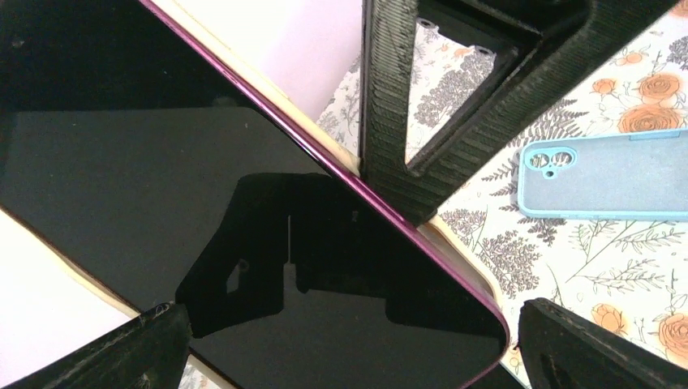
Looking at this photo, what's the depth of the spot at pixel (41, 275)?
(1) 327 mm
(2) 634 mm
1

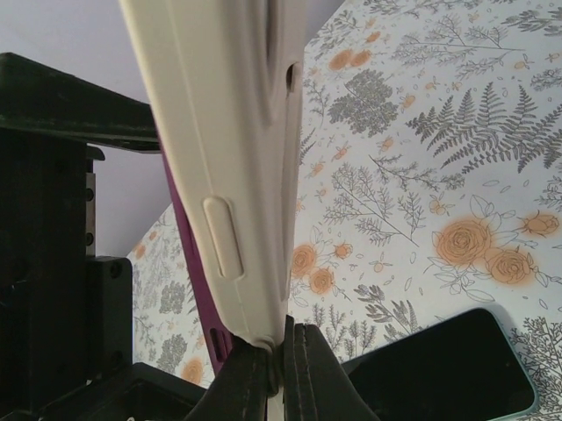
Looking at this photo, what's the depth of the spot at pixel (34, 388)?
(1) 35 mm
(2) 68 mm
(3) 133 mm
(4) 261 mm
3

